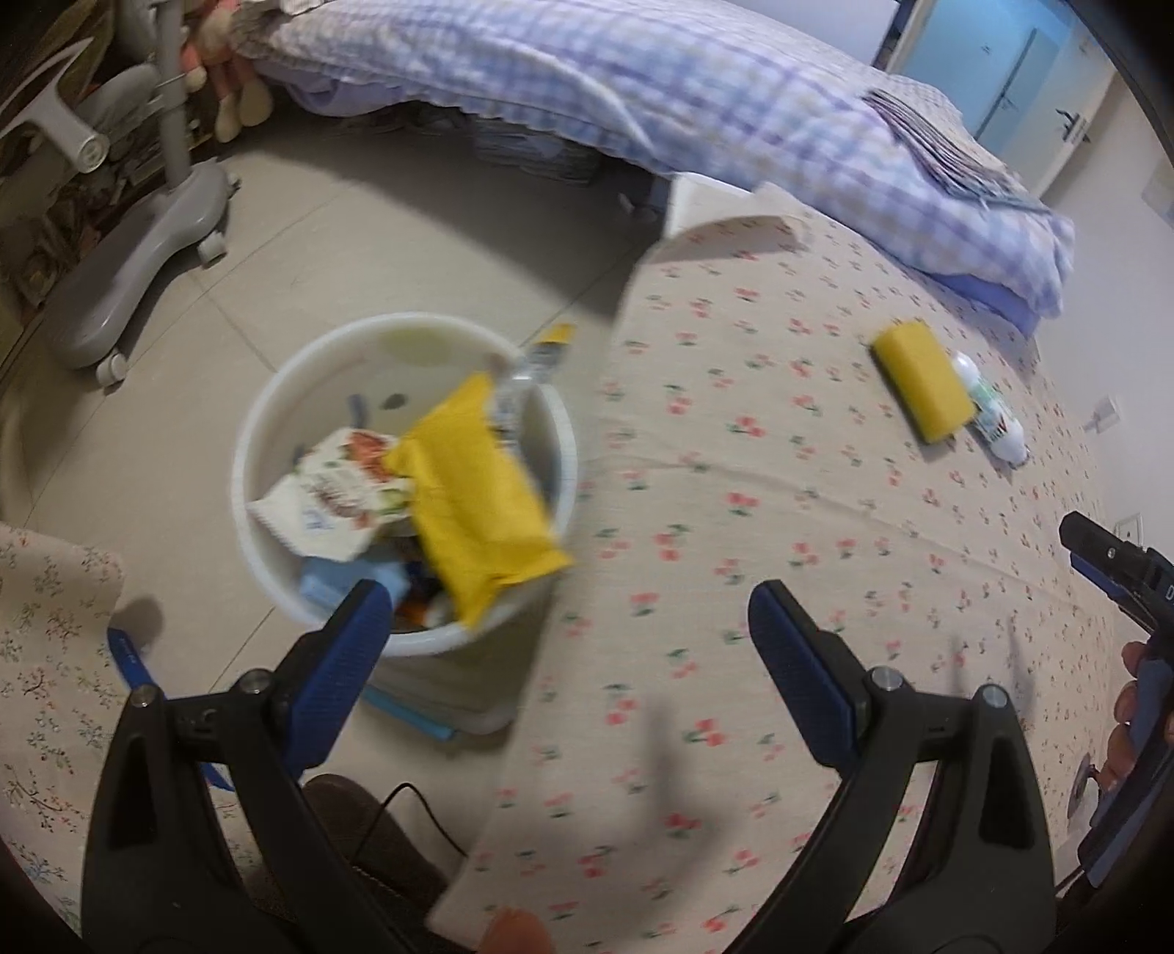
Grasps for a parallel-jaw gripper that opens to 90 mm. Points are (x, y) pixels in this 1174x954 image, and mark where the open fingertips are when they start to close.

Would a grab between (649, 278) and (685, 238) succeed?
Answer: Yes

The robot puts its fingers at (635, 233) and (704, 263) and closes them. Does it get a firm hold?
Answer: Yes

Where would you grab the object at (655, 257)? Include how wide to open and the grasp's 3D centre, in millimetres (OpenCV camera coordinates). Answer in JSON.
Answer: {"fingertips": [[642, 243], [688, 263]], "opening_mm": 36, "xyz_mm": [67, -147, 288]}

